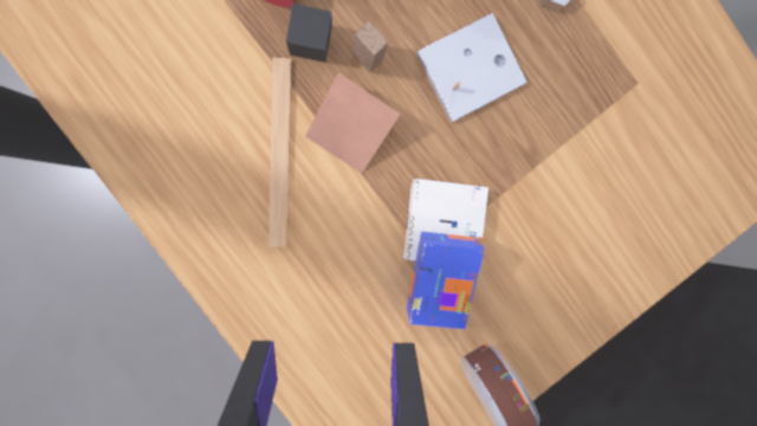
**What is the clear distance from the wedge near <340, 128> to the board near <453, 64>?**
53 millimeters

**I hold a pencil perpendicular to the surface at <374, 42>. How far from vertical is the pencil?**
1°

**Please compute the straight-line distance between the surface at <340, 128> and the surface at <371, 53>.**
76 millimeters

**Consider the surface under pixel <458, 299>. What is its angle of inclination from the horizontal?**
20°

